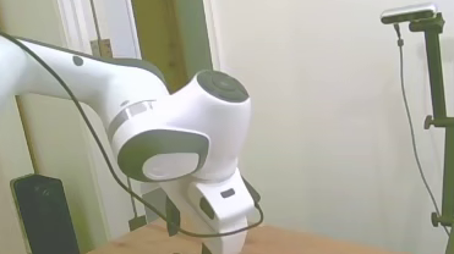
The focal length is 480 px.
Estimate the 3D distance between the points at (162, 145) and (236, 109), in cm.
10.1
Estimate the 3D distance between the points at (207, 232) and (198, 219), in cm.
2.5
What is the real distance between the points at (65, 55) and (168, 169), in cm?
18.0
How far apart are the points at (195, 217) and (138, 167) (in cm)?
18.2
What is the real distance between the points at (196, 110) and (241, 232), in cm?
20.2
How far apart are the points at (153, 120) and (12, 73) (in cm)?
15.3
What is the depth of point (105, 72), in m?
0.61
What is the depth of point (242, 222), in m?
0.68
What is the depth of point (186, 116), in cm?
57.0
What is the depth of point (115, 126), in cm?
57.3
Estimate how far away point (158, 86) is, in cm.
62.1
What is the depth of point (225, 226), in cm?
66.1
